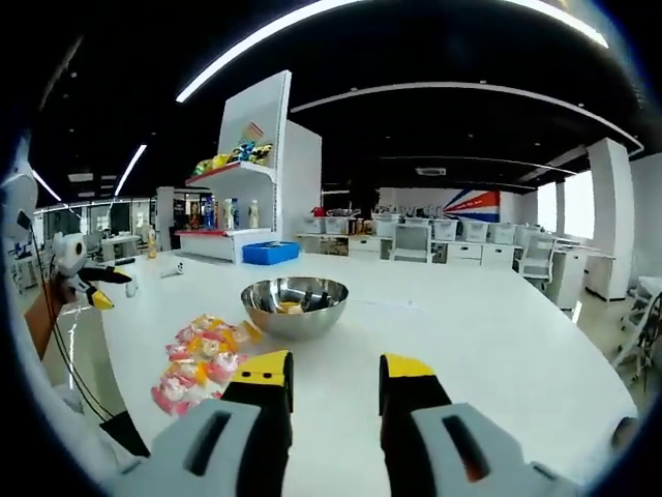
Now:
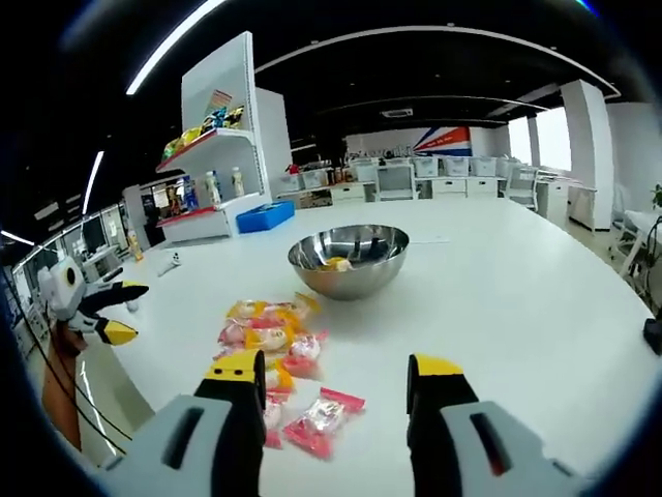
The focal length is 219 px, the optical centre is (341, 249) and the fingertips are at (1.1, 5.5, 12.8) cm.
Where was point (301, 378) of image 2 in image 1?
[212, 381]
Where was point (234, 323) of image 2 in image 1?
[190, 328]
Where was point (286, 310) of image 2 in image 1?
[230, 331]
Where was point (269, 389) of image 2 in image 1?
[184, 376]
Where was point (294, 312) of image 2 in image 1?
[234, 334]
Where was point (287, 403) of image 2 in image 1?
[191, 389]
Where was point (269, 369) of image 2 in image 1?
[193, 365]
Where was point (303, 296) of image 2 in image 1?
[249, 325]
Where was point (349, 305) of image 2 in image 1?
[290, 344]
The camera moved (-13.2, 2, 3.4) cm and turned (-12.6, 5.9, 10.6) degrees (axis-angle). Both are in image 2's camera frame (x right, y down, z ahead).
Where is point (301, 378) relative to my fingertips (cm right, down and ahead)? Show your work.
In image 1: (212, 381)
Lens distortion: too large to triangulate
Estimated depth ≈ 22.1 cm
Right of the camera ≈ -4.6 cm
Down from the camera ≈ 15.1 cm
Offset = (right, down, depth) - fingertips = (-4.6, 15.1, 22.1) - (1.1, 5.5, 12.8) = (-5.7, 9.6, 9.3) cm
Between the fingers? no
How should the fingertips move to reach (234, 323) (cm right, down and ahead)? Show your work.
In image 1: (190, 328)
Lens distortion: too large to triangulate
Estimated depth ≈ 29.4 cm
Right of the camera ≈ -16.5 cm
Down from the camera ≈ 11.4 cm
Offset = (right, down, depth) - fingertips = (-16.5, 11.4, 29.4) - (1.1, 5.5, 12.8) = (-17.6, 5.9, 16.6) cm
Between the fingers? no
